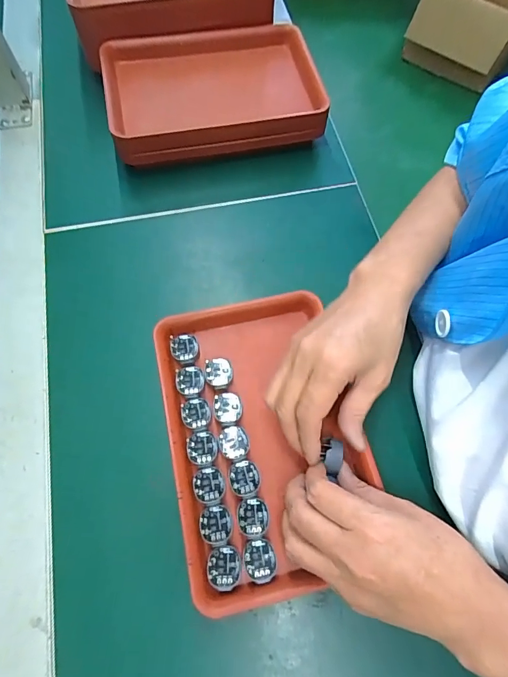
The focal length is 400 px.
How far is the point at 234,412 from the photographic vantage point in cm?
34.7

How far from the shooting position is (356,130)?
1.520 metres

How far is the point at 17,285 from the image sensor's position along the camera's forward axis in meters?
0.399

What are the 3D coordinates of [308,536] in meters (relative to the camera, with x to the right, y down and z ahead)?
(0.037, 0.134, 0.274)

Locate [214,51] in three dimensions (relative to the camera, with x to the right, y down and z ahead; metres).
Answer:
(-0.049, -0.352, 0.495)

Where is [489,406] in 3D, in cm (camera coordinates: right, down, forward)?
(15.2, 4.4, 26.1)

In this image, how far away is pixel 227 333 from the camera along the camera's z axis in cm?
38.1

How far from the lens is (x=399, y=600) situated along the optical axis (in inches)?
9.67

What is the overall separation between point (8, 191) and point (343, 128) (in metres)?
1.419

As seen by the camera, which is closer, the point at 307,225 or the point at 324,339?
the point at 324,339

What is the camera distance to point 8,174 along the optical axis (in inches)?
18.20

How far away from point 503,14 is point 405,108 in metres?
0.369

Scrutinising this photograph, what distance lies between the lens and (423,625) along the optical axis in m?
0.249

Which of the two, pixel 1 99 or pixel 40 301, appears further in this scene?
pixel 1 99

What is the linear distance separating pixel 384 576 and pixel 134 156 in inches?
17.49

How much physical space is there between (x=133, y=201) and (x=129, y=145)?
6.0cm

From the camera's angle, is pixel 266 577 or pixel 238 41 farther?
pixel 238 41

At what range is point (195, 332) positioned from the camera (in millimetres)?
380

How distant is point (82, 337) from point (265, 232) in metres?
0.216

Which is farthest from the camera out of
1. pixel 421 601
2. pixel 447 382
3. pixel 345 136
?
pixel 345 136

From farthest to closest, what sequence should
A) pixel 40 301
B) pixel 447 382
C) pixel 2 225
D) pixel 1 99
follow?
pixel 1 99 → pixel 2 225 → pixel 40 301 → pixel 447 382

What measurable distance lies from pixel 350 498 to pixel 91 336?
0.276 m

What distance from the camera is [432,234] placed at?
32.6 cm
